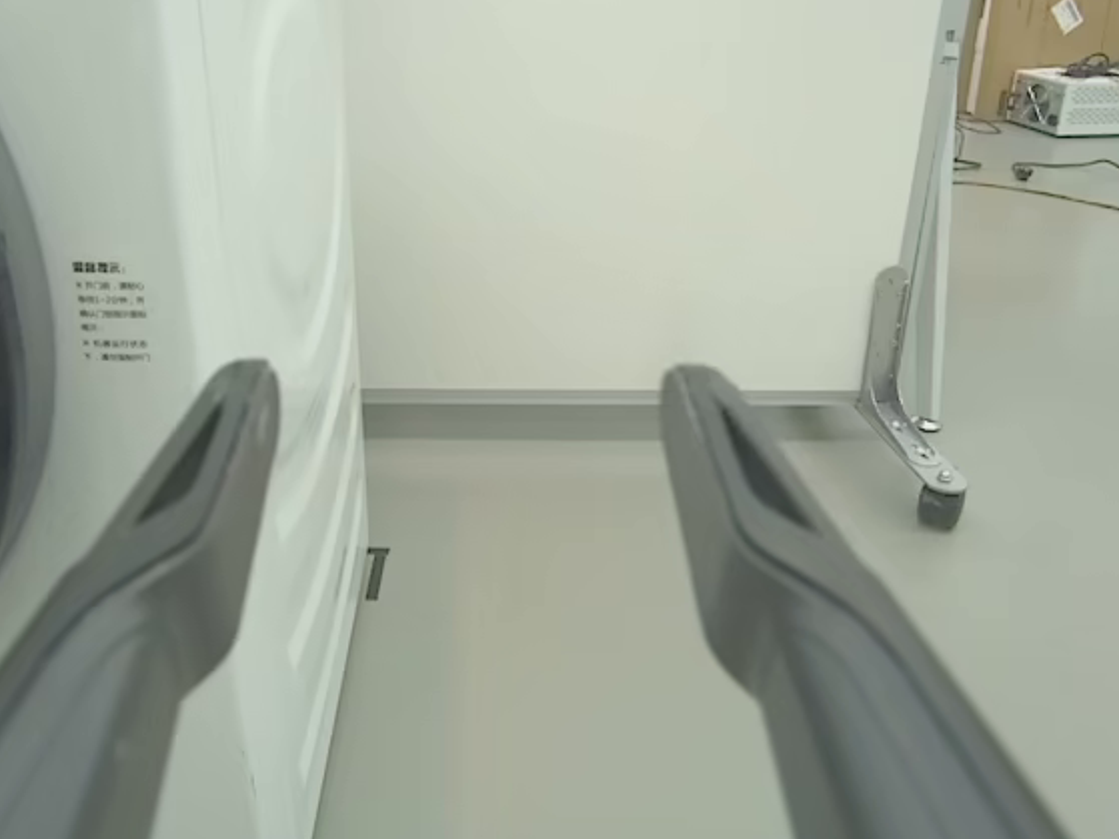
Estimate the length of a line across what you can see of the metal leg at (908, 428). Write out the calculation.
True size ~ 24.7 cm
Edge pixels: (873, 298), (934, 524)
Size in pixels = sqrt((934 - 873)**2 + (524 - 298)**2) = 234 px
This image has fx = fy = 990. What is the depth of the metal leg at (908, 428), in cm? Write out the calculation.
Distance = focal length * true size / size in pixels = 990 * 24.7 / 234 = 104.5 cm
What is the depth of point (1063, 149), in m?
2.39
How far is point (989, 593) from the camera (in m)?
0.89
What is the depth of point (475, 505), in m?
1.05
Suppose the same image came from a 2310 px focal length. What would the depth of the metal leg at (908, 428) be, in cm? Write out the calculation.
Distance = focal length * true size / size in pixels = 2310 * 24.7 / 234 = 243.8 cm
